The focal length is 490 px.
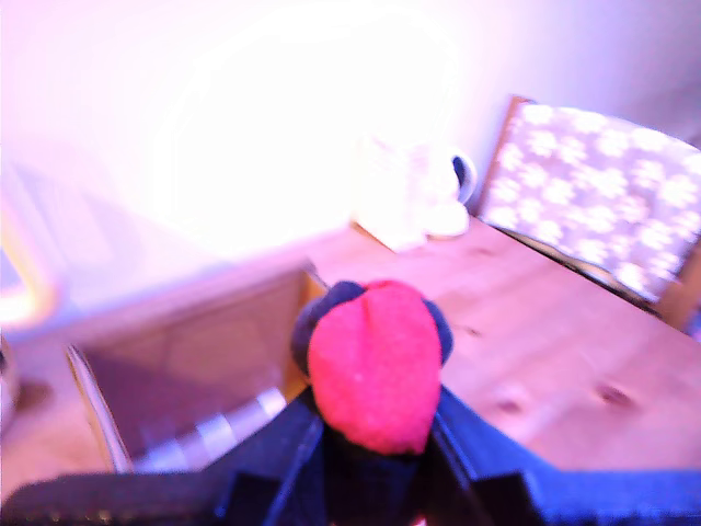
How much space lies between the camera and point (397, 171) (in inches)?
24.22

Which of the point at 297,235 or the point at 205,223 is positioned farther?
the point at 297,235

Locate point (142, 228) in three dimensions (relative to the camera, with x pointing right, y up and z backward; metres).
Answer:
(-0.210, 0.039, -0.495)

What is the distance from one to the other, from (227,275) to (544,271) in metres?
0.428

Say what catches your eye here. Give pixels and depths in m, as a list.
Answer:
- footbag [374, 362]: 0.087 m

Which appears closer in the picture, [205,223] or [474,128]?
[205,223]

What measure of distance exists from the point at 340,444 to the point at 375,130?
1.814ft

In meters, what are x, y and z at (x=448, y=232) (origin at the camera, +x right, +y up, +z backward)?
(0.124, 0.045, -0.644)

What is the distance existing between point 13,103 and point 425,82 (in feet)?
1.425

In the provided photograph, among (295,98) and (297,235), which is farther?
(297,235)

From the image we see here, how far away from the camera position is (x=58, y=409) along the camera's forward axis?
0.461 metres

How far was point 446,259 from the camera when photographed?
0.707 metres

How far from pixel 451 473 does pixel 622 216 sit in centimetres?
63.9

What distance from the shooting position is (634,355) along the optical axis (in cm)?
55.0

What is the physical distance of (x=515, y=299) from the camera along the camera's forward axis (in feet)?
2.071

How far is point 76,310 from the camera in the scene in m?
0.501

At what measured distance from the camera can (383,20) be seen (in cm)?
54.1

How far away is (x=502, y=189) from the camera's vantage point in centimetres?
74.5
